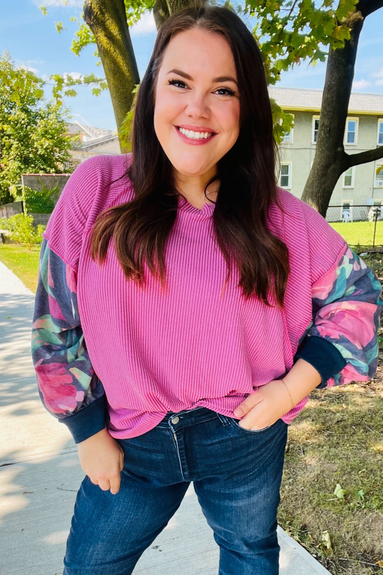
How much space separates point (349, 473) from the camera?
251cm

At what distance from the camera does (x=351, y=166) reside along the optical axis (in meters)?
5.62

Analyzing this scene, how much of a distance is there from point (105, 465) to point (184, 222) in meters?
0.63

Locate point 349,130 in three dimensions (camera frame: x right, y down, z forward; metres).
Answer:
(8.43, -8.38, 25.86)

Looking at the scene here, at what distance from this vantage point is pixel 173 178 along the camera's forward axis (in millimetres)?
1280

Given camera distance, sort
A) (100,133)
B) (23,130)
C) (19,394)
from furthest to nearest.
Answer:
(100,133) > (23,130) > (19,394)

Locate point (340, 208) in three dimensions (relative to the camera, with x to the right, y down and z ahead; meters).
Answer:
(7.64, -4.05, 24.89)

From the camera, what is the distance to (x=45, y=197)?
1273 centimetres

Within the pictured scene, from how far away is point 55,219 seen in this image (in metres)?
1.16

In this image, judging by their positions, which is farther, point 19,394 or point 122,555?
point 19,394

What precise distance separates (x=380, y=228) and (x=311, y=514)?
54.9ft

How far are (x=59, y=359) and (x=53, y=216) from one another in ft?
1.13

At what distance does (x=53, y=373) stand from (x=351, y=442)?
219cm

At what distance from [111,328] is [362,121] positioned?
28113 mm

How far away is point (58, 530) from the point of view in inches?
83.9

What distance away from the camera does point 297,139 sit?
24.6 metres

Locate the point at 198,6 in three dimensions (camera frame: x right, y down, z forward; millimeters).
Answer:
(18, -686, 1184)

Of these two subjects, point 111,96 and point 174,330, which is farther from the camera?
point 111,96

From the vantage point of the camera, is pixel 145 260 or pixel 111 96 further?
pixel 111 96

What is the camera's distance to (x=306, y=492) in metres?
2.38

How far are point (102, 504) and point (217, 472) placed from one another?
294mm

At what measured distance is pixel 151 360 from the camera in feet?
3.82

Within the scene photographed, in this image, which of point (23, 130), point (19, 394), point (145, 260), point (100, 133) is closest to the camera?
point (145, 260)
